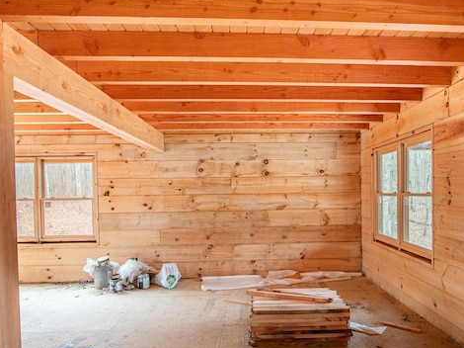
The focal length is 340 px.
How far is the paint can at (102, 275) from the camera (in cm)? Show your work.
Edge pixels: (102, 264), (102, 289)
Physical size ≈ 36.4 cm
Apparent size = 289 - 264 = 25 px
Distance = focal length · physical size / apparent size = 340 · 36.4 / 25 = 495.0 cm
